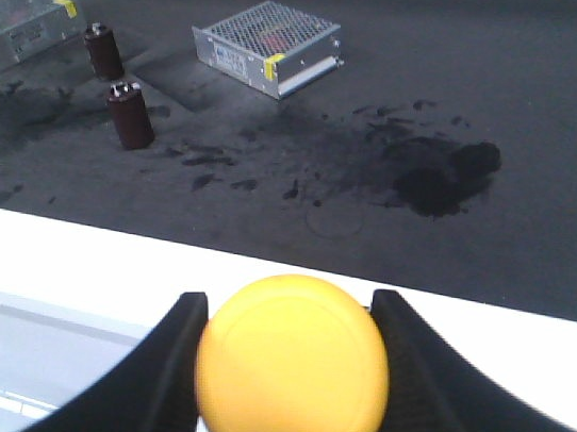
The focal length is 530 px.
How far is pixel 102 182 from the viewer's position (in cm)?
42.9

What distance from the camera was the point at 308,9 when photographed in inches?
25.87

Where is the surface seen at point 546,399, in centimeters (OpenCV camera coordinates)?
(11.5, 8.2, 24.0)

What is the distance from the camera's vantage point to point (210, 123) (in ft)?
1.58

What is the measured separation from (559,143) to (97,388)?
1.452ft

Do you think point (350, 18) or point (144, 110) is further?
point (350, 18)

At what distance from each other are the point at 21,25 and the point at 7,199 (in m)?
0.26

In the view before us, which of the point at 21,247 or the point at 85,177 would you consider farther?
the point at 85,177

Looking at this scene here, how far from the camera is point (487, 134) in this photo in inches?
17.64

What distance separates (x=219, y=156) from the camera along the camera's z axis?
44.6cm

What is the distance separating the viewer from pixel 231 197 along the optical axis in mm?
407

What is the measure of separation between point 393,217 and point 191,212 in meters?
0.15

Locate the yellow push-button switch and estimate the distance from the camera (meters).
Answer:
(292, 387), 0.095 meters

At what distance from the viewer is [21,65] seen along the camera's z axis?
0.59m

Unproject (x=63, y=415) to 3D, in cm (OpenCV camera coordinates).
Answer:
(-3.0, 2.7, 7.3)

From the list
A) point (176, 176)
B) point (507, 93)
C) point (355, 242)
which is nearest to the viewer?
point (355, 242)

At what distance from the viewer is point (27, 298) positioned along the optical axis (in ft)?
1.07

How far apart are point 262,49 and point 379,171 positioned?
0.590 feet
